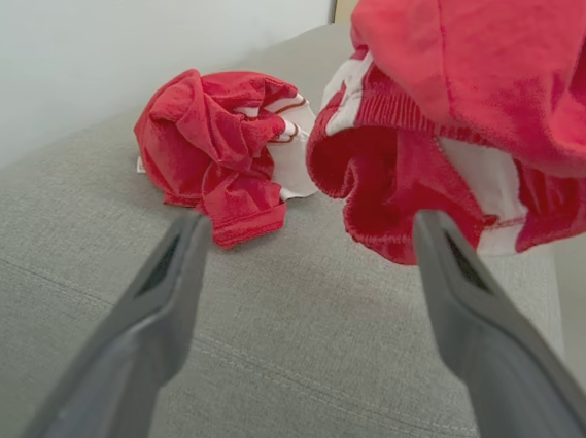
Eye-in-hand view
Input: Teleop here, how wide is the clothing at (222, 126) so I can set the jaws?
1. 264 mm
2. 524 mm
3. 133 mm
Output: 3
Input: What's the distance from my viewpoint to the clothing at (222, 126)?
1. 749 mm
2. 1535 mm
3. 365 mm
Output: 3
